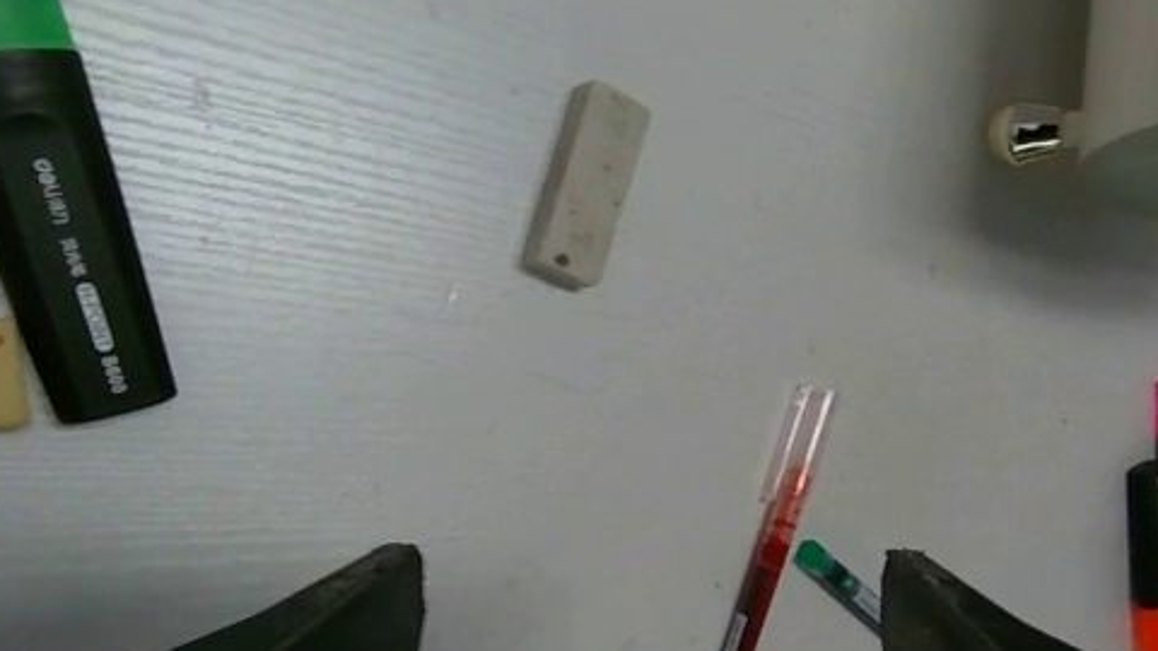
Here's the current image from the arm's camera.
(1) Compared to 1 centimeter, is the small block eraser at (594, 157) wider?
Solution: Yes.
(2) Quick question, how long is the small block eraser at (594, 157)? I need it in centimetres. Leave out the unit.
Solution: 5.7
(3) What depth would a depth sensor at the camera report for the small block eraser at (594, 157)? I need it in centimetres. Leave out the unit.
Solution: 26.3
